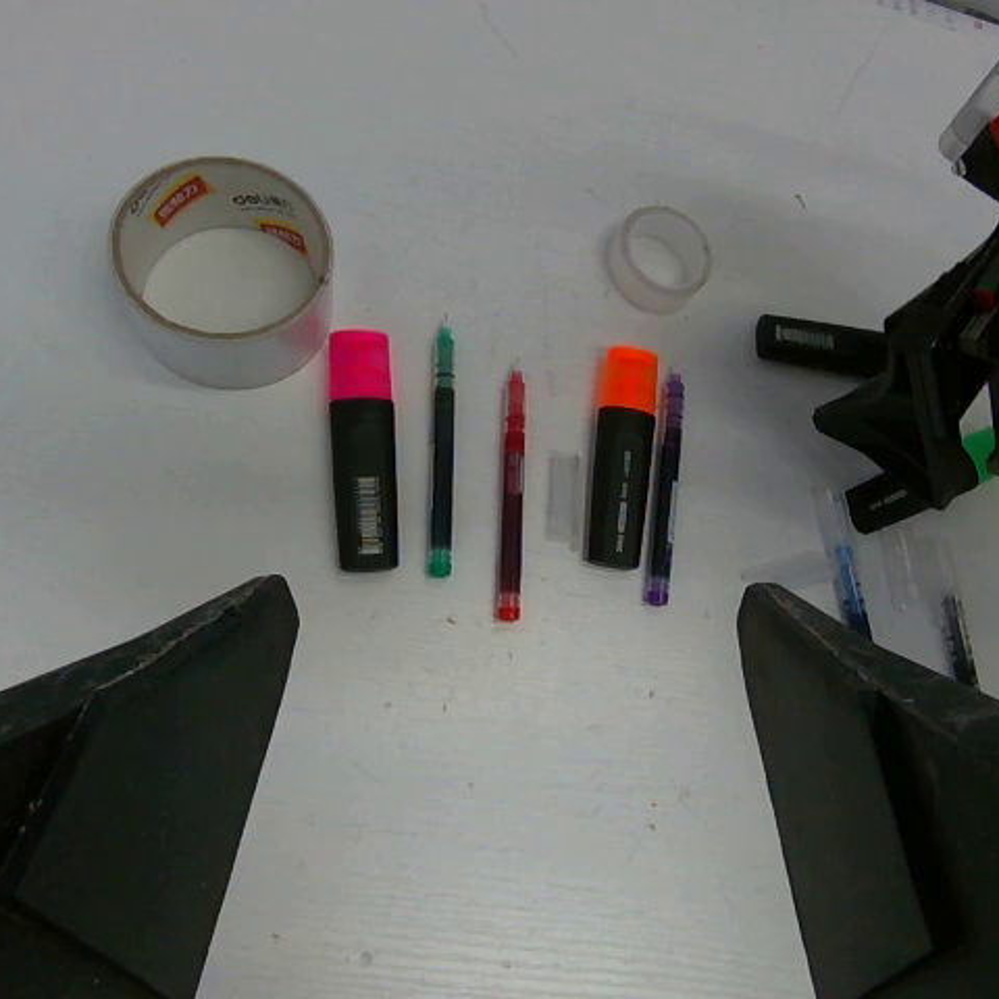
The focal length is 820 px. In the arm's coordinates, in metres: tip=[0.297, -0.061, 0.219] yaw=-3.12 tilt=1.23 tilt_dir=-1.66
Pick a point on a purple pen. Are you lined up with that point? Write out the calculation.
Purple pen: pixel (671, 446)
Spot straight below the gripper: (391, 702)
Gap right in the picture ≈ 0.123 m
Gap up in the picture ≈ 0.120 m
Picture right, in the arm's axes = (cos(yaw), sin(yaw)) = (cos(-3.12), sin(-3.12)) = (-1.000, -0.022)
Picture up, in the arm's axes = (-sin(yaw), cos(yaw)) = (0.022, -1.000)
Move = gap right * picture right + gap up * picture up = 0.123 * (-1.000, -0.022) + 0.120 * (0.022, -1.000) = (-0.120, -0.123) m
Target = tip + move = (0.297, -0.061) + (-0.120, -0.123) = (0.177, -0.184) m
Distance to move = sqrt((-0.120)^2 + (-0.123)^2) = 0.172 m
Lined up (within 0.02 m)? 0.172 >= 0.02, so no
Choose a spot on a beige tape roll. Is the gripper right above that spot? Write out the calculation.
Beige tape roll: pixel (190, 196)
Spot straight below the gripper: (391, 702)
Gap right in the picture ≈ -0.100 m
Gap up in the picture ≈ 0.201 m
Picture right, in the arm's axes = (cos(yaw), sin(yaw)) = (cos(-3.12), sin(-3.12)) = (-1.000, -0.022)
Picture up, in the arm's axes = (-sin(yaw), cos(yaw)) = (0.022, -1.000)
Move = gap right * picture right + gap up * picture up = -0.100 * (-1.000, -0.022) + 0.201 * (0.022, -1.000) = (0.104, -0.199) m
Target = tip + move = (0.297, -0.061) + (0.104, -0.199) = (0.401, -0.260) m
Distance to move = sqrt(0.104^2 + (-0.199)^2) = 0.225 m
Lined up (within 0.02 m)? 0.225 >= 0.02, so no
